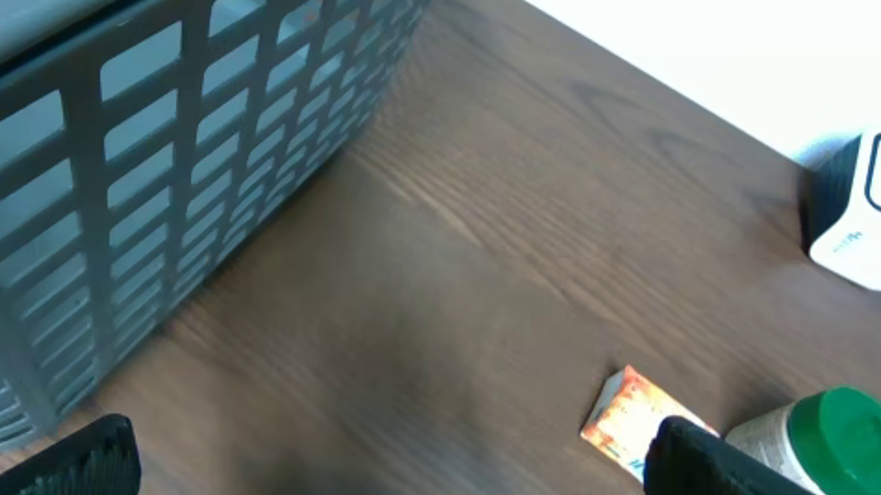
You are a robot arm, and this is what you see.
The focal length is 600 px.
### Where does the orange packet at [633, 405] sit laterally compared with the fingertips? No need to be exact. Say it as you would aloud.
six inches to the right

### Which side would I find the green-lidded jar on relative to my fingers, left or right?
right

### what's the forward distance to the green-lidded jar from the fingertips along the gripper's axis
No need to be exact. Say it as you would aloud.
seven inches

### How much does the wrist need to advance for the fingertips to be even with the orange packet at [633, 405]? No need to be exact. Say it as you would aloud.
eight inches

